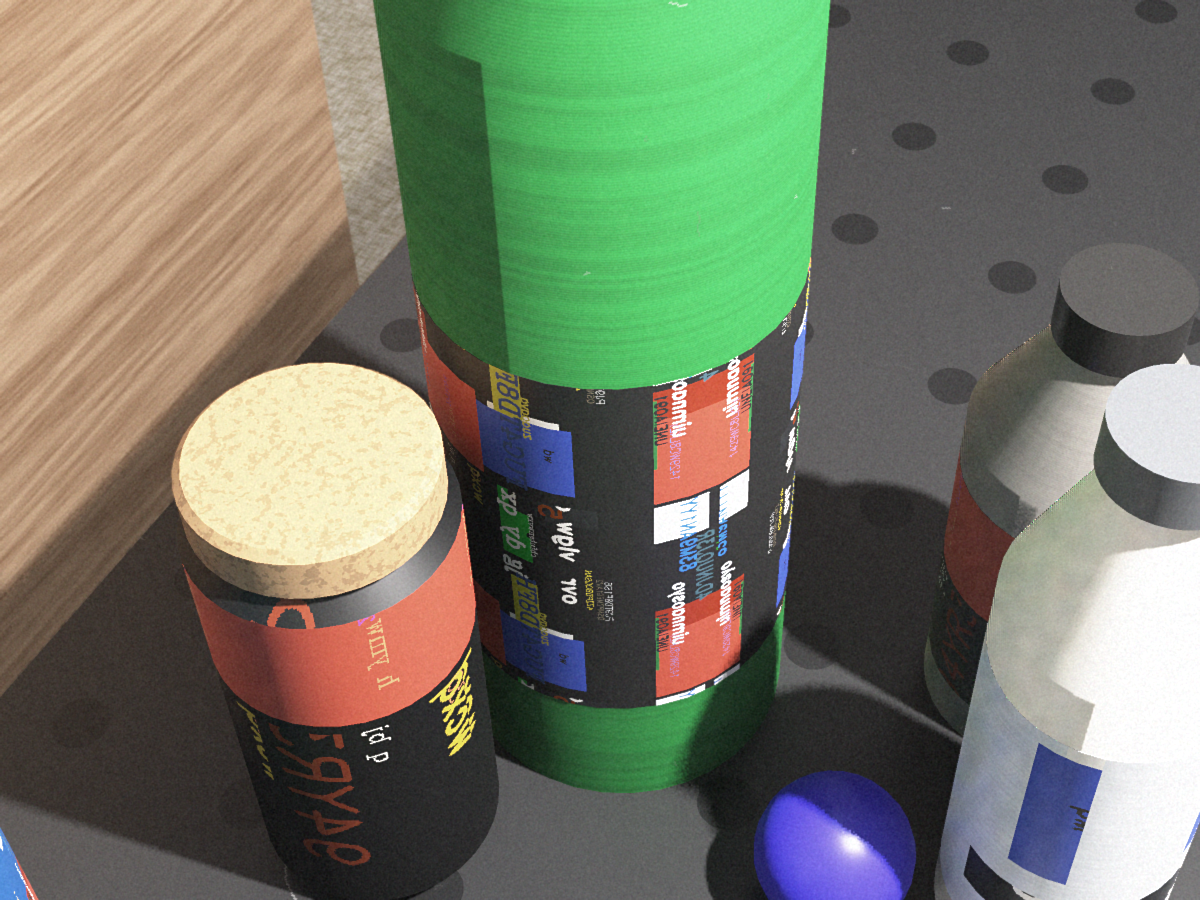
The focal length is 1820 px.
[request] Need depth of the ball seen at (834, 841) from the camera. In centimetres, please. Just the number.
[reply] 43.3
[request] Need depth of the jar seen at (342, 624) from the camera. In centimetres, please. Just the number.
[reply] 37.7
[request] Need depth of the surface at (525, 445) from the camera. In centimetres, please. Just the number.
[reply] 39.1
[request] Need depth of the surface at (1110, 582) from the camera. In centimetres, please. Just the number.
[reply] 34.6
